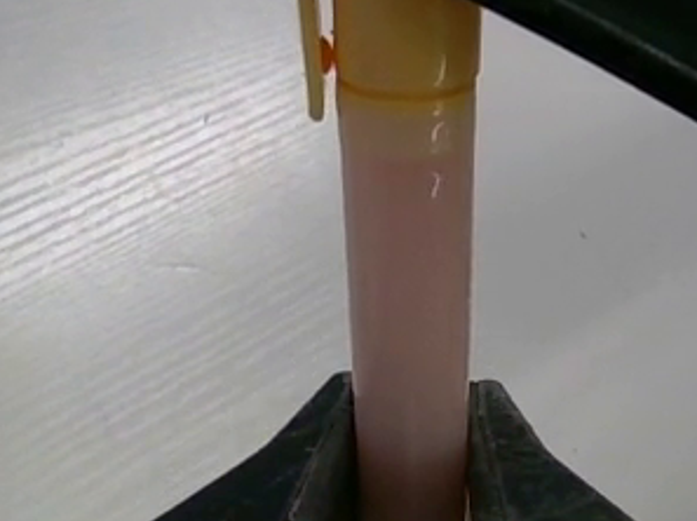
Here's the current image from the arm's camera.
**Question:** the depth at point (416,317)?
**Answer:** 10.4 cm.

**Question:** the depth at point (376,203)?
**Answer:** 9.9 cm.

**Question:** the depth at point (681,437)?
**Answer:** 36.8 cm.

**Question:** the depth at point (52,299)?
**Answer:** 30.0 cm.

**Question:** the depth at point (252,174)?
**Answer:** 33.7 cm.

**Question:** the depth at point (198,505)?
**Answer:** 9.1 cm.

**Question:** What's the depth to point (367,484)?
**Answer:** Point (367,484) sits about 9.6 cm away.

